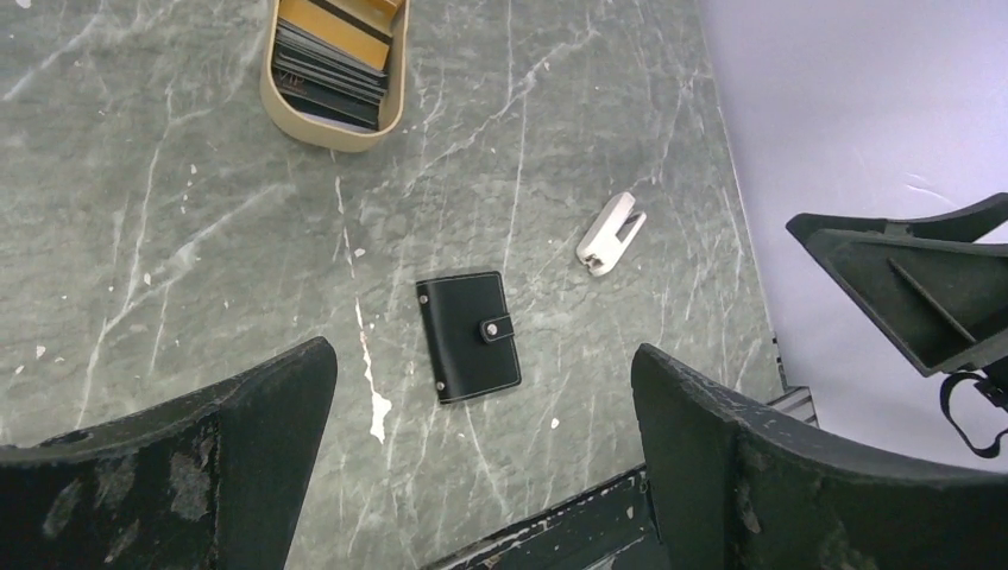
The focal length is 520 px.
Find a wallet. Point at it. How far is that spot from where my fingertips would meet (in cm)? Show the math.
Where the fingertips would meet: at (481, 348), depth ~ 14.9 cm
Wallet: at (464, 308), depth ~ 44.5 cm
Ahead = object depth - fingertip depth = 44.5 - 14.9 = 29.6 cm
Right of the fingertips ~ -2.7 cm
Down from the fingertips ~ 0.0 cm
Straight-line distance = sqrt(ahead**2 + right**2 + down**2) = sqrt(29.6**2 + (-2.7)**2 + 0.0**2) = 29.7 cm
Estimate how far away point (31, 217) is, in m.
0.30
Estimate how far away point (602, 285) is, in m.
0.56
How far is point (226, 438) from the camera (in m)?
0.09
